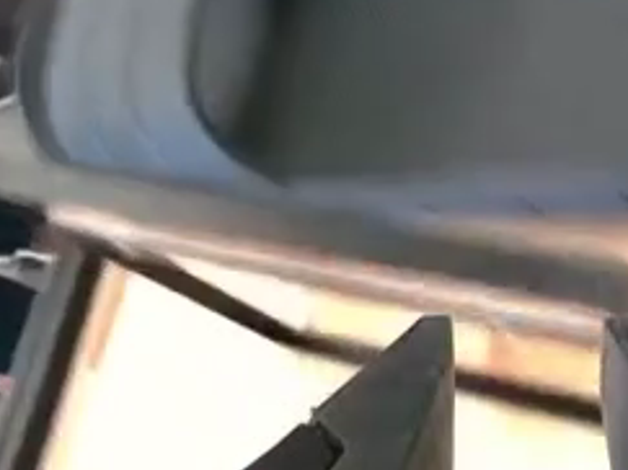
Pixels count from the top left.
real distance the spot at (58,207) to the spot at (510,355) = 19.3 centimeters
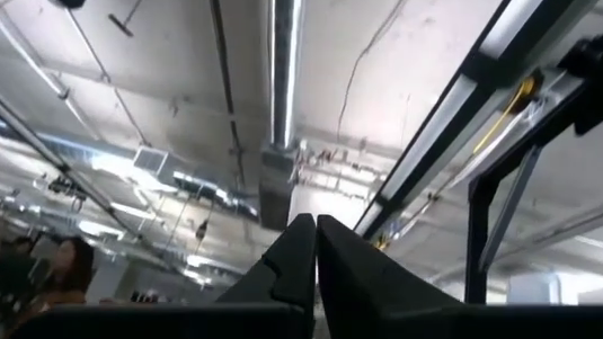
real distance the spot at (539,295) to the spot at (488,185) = 314.7 centimeters
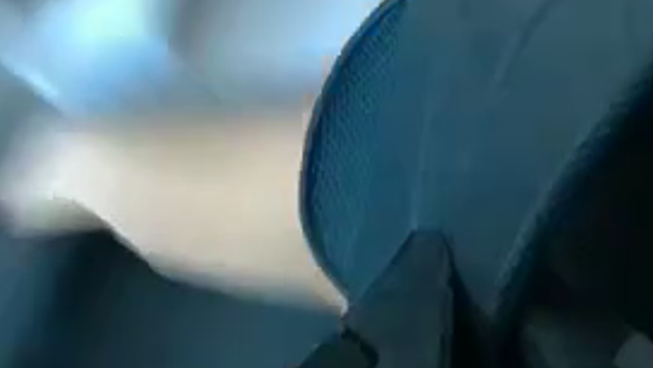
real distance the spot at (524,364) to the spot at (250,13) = 35.7 centimeters
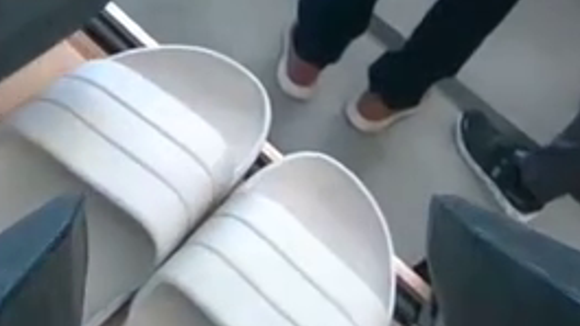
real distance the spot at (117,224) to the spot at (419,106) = 155.3 centimeters
